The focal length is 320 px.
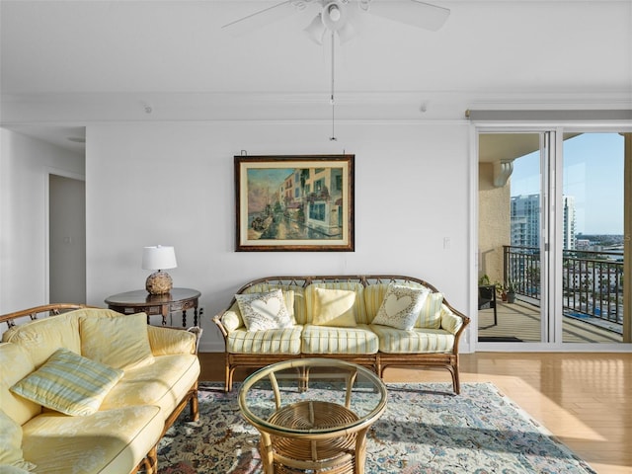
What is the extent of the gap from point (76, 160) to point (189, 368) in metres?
4.24

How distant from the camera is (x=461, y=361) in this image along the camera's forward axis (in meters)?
3.40

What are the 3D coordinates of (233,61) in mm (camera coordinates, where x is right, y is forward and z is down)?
(-755, 2934, -1604)

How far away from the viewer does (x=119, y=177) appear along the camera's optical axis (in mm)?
3672

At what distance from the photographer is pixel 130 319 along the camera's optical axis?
236 cm

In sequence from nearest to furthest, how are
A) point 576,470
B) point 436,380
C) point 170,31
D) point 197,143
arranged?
point 576,470, point 170,31, point 436,380, point 197,143

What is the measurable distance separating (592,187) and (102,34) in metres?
5.21

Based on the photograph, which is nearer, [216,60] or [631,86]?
[216,60]

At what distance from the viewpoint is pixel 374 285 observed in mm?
3416

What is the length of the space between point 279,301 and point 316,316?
39 centimetres

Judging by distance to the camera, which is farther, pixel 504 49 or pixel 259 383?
pixel 504 49

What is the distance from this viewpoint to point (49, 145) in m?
4.30

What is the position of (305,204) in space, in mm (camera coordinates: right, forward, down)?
(-118, 3658, -366)

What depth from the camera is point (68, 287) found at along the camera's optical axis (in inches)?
204

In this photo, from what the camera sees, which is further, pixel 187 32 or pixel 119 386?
pixel 187 32

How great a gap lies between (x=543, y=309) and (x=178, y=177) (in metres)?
4.51

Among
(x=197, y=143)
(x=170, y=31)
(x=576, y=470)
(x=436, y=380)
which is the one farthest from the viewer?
(x=197, y=143)

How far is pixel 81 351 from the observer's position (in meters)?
2.14

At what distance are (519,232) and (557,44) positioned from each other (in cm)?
193

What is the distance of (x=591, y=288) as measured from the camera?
12.6 ft

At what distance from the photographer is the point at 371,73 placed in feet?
10.3

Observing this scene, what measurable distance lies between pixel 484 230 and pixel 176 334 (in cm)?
342

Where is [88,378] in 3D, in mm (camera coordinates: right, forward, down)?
(-1279, 1802, 796)
